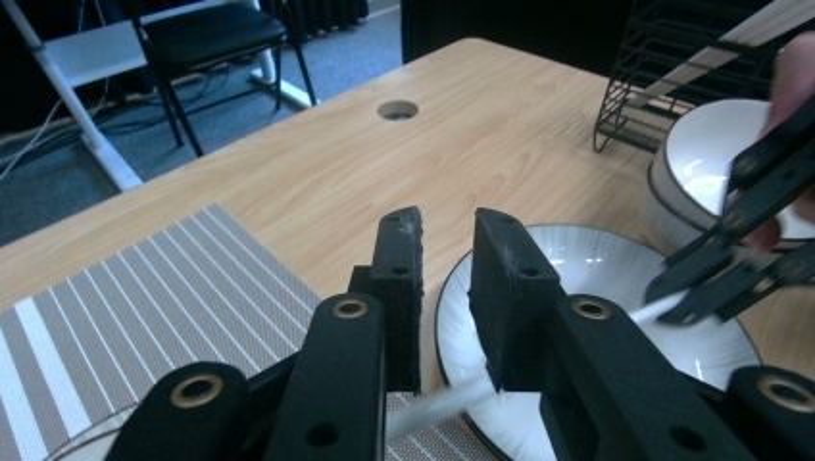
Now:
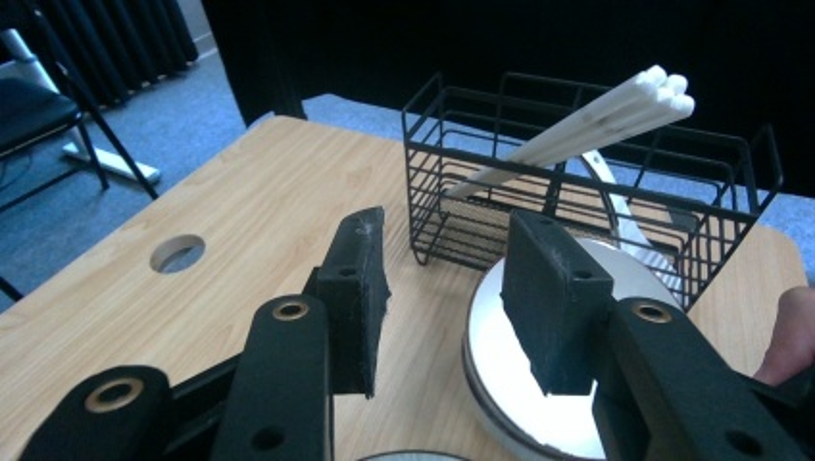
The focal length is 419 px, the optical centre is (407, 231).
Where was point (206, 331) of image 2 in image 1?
[421, 157]
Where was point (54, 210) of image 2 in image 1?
[238, 118]
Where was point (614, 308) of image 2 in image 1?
on the gripper
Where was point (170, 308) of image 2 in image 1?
[394, 139]
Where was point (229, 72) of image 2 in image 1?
[405, 23]
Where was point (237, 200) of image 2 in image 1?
[442, 87]
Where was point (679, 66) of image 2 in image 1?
out of view
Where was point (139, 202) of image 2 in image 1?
hidden
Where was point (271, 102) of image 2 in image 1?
hidden
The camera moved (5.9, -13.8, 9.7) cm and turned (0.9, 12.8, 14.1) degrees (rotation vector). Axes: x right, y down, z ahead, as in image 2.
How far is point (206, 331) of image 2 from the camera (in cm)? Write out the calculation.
In image 1: (421, 157)
Lens distortion: small
Corrected for the turn = (421, 157) rotated by (-0.9, -12.8, -14.1) degrees = (309, 173)
Parallax in y = 173 − 331 = -158 px
Pixels from centre = 173 − 231 = -58 px
Depth = (focal length × move down − pixels from centre × move ahead) / parallax = (419 × (-13.8) − (-58) × 9.7) / (-158) = (-5782.2 − (-562.6)) / (-158) = -5219.6 / (-158) = 33.0 cm
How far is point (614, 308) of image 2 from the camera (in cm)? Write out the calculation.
In image 1: it moves with the camera, so can't triangulate
Depth ≈ 7.3 cm
